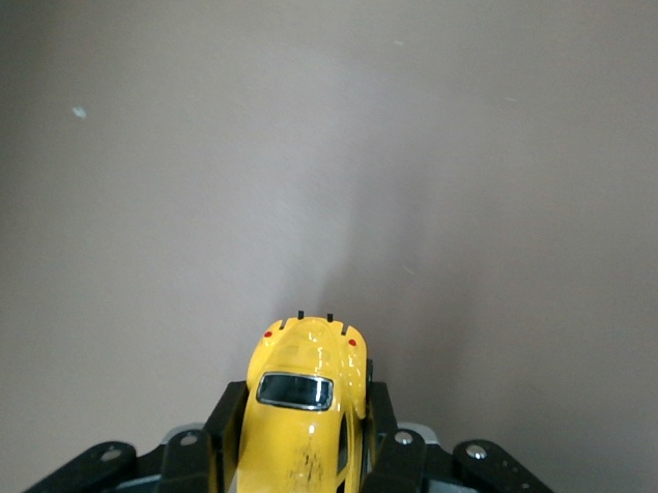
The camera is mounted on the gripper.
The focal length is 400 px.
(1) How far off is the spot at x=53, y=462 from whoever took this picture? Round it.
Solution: 28 centimeters
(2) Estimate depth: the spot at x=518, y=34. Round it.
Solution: 30 centimeters
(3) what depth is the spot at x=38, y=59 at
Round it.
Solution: 29 centimeters
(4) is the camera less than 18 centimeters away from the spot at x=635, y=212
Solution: No
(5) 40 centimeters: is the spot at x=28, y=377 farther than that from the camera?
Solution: No
